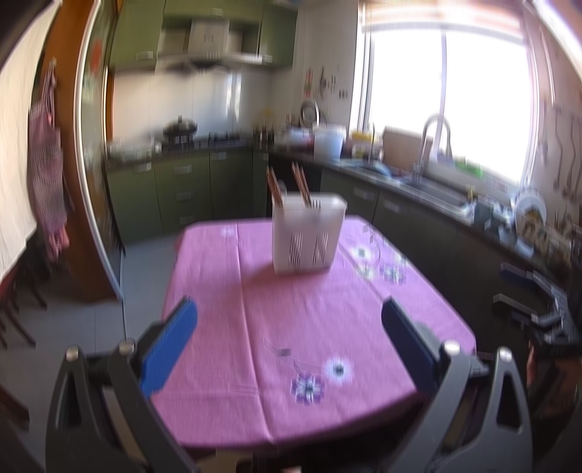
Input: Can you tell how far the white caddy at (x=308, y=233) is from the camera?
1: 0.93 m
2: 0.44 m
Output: 2
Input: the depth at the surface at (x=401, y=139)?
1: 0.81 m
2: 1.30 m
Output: 2
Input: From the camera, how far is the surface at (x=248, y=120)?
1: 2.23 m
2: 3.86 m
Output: 1
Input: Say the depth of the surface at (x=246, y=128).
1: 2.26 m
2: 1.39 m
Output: 1
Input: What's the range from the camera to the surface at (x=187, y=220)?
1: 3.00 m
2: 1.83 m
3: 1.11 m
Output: 2
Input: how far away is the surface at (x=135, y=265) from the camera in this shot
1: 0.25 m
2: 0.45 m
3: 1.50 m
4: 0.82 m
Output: 3
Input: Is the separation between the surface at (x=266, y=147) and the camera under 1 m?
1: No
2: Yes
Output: 1
